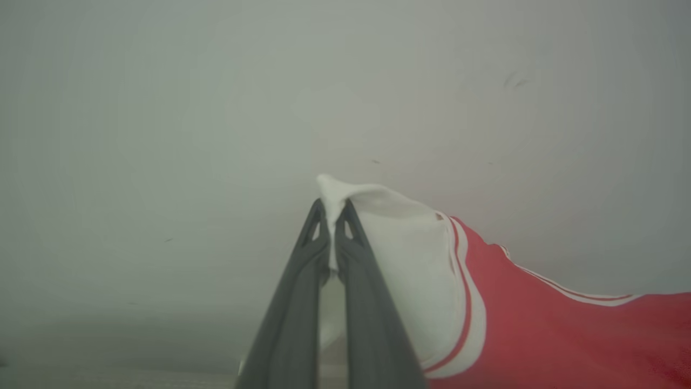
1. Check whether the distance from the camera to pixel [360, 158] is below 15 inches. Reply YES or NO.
YES
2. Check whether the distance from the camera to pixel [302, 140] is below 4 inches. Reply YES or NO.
NO
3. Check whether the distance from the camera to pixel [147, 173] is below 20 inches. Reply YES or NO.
YES
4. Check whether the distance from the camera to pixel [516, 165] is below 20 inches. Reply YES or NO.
YES
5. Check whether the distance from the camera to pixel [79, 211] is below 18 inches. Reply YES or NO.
YES
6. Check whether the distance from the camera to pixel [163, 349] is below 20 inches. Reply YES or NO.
YES
